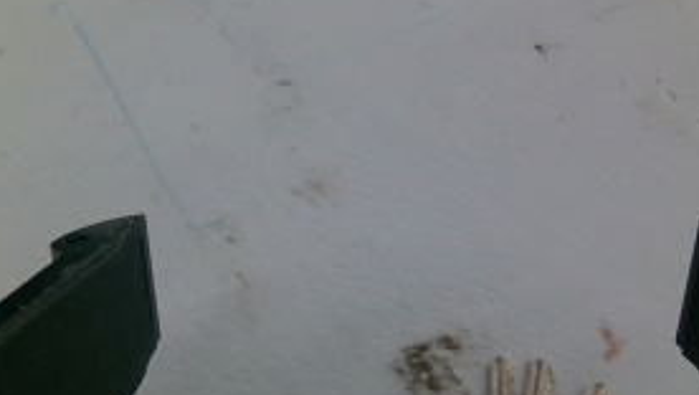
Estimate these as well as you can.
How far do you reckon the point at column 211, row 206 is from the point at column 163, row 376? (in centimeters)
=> 5.9 cm
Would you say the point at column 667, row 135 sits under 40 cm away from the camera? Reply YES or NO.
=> YES
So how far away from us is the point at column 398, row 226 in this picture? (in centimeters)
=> 18.7 cm
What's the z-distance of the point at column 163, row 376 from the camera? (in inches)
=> 6.1 in
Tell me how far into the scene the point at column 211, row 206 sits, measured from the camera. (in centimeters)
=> 18.9 cm
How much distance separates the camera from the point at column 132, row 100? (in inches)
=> 8.6 in
